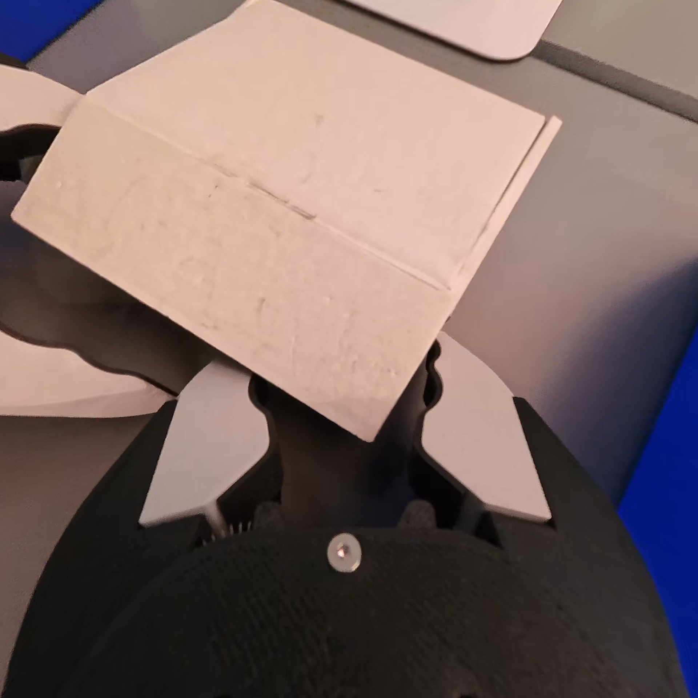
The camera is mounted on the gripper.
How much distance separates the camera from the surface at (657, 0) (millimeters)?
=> 234 mm
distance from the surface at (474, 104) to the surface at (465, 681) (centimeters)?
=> 16.3 cm
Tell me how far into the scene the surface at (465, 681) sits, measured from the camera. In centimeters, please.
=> 3.8 cm
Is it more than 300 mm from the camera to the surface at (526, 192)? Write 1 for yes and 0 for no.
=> 0
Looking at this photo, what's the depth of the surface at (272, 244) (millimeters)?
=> 95 mm
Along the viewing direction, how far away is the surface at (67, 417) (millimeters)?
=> 139 mm
